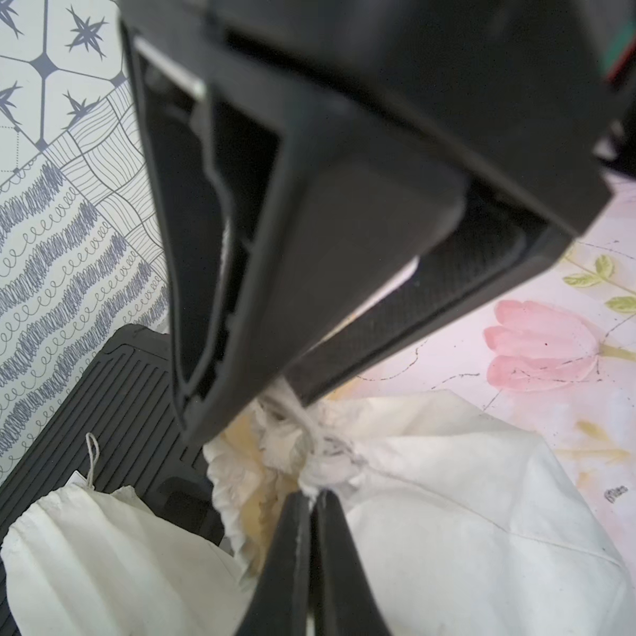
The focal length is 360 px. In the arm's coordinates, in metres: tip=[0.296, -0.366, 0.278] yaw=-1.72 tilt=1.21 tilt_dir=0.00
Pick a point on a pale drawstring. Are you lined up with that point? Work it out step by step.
Pale drawstring: pixel (90, 438)
Going straight down, the gripper lands at: (441, 594)
Error right in the picture ~ -0.334 m
Error up in the picture ~ 0.135 m
Picture right, in the arm's axes = (cos(yaw), sin(yaw)) = (cos(-1.72), sin(-1.72)) = (-0.149, -0.989)
Picture up, in the arm's axes = (-sin(yaw), cos(yaw)) = (0.989, -0.149)
Move = error right * picture right + error up * picture up = -0.334 * (-0.149, -0.989) + 0.135 * (0.989, -0.149) = (0.183, 0.310) m
New position = tip + move = (0.296, -0.366) + (0.183, 0.310) = (0.479, -0.056) m
Length of the move = sqrt(0.183**2 + 0.310**2) = 0.360 m
Lined up (within 0.02 m)? 0.360 >= 0.02, so no
